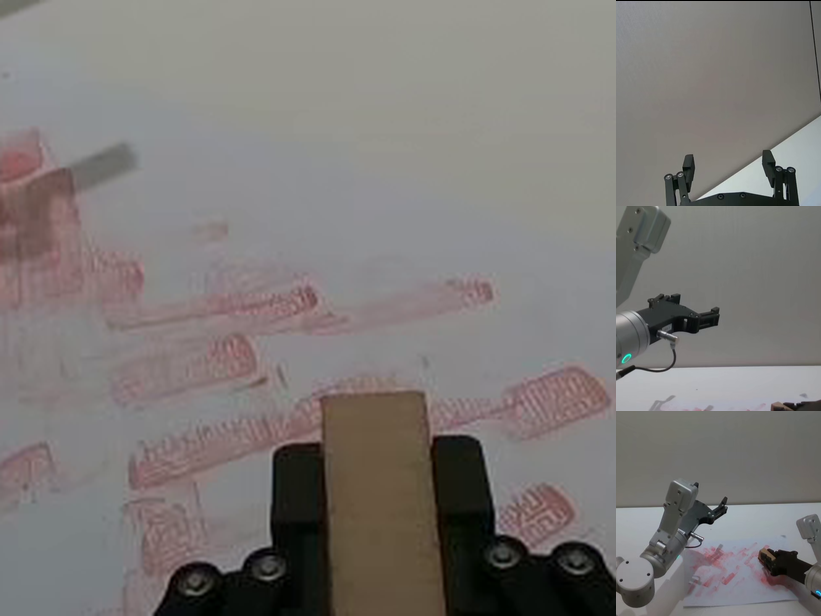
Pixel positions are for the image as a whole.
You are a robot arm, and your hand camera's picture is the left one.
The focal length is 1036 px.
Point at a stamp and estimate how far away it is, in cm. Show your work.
Position in the image: (381, 533)
Opposite edges: (327, 539), (440, 534)
Size in the image = √((440 − 327)² + (539 − 534)²) = 113 px
Actual size ≈ 1.6 cm
Distance = focal length × actual size ÷ size in the image = 1036 × 1.6 ÷ 113 = 14.7 cm
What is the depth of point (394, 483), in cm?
15.5
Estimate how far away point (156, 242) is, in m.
0.249
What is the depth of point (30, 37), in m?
0.310
